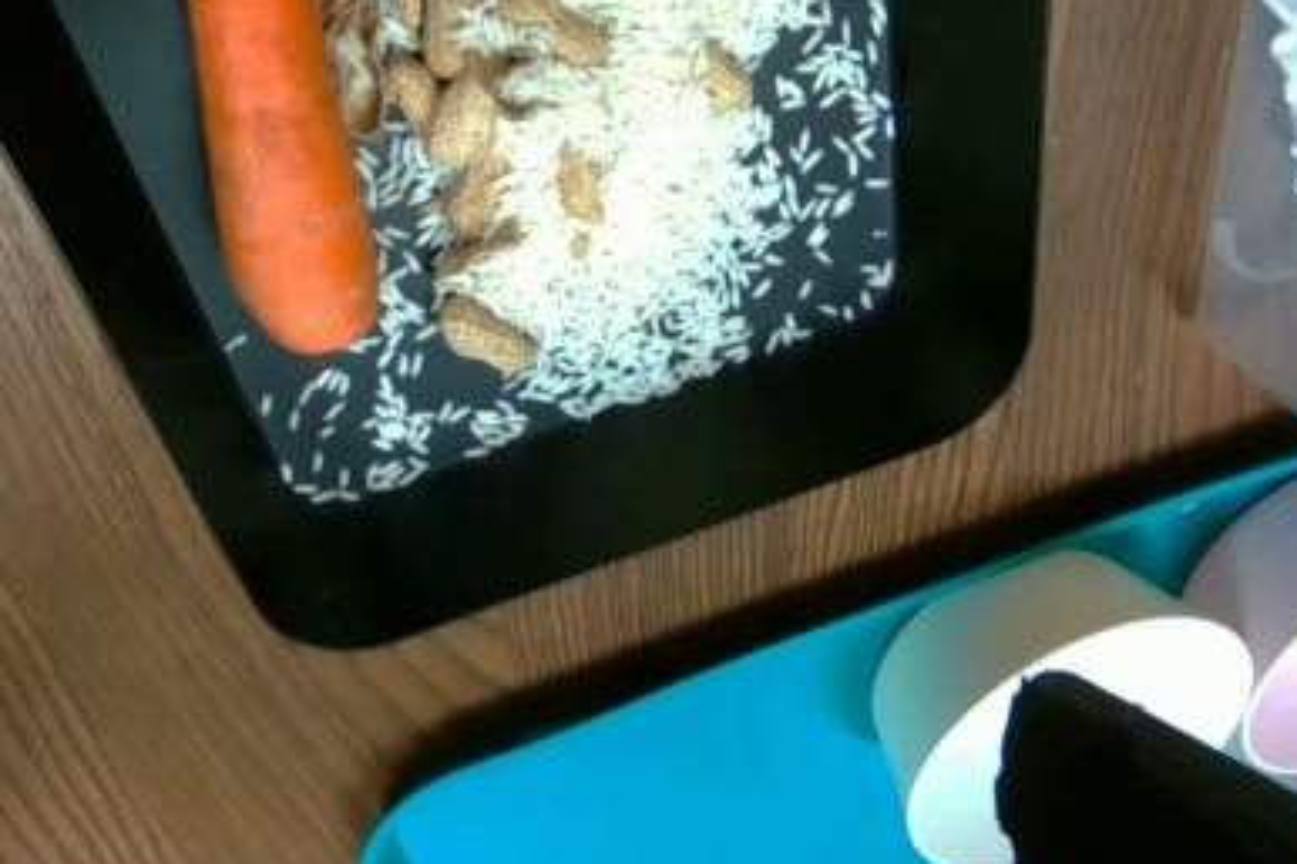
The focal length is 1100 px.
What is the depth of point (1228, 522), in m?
0.372
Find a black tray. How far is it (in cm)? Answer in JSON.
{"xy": [619, 526], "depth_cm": 26.5}
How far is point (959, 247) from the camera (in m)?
0.260
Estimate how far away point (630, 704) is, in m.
0.340
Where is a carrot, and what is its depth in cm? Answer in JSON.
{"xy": [257, 38], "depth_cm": 18.9}
